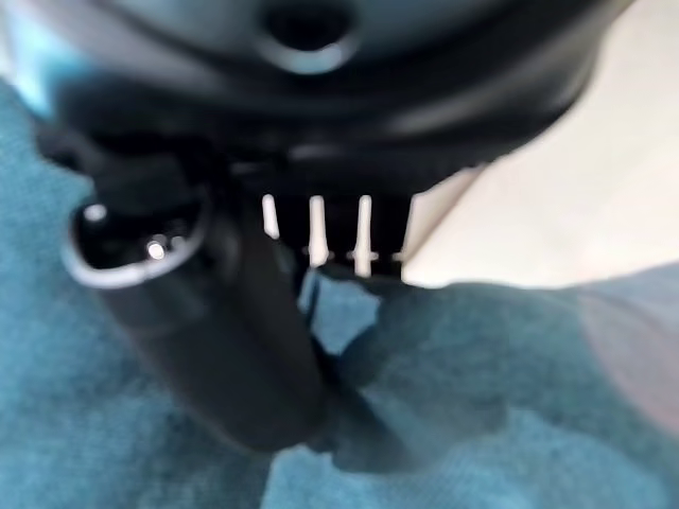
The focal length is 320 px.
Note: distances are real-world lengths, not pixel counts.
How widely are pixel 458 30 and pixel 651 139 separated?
0.371m

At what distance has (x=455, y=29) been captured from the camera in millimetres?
44

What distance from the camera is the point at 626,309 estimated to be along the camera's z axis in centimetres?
7.9

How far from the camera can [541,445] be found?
0.075 m

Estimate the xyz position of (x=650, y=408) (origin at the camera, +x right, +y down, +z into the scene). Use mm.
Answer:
(71, 32, 71)

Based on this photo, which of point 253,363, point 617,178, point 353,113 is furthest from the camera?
point 617,178

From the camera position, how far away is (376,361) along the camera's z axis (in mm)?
92

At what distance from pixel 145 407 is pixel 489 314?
0.294 ft

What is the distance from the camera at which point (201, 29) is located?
0.041 m

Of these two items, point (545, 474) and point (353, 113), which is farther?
point (545, 474)

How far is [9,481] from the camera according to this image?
69 mm

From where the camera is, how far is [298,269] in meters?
0.109

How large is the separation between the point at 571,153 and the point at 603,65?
0.320 ft

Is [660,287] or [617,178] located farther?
[617,178]

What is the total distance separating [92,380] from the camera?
0.240ft

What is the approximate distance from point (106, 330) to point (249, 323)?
3.3 centimetres

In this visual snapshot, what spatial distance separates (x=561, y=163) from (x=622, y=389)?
379 mm

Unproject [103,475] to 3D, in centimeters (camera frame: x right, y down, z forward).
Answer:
(-5.3, 4.8, 7.2)

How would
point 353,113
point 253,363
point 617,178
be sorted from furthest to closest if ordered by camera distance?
point 617,178, point 253,363, point 353,113

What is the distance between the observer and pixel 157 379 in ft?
0.232

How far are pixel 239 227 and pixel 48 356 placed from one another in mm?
51

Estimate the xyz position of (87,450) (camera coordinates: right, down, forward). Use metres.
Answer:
(-0.057, 0.042, 0.073)

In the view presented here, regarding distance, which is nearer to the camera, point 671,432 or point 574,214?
point 671,432
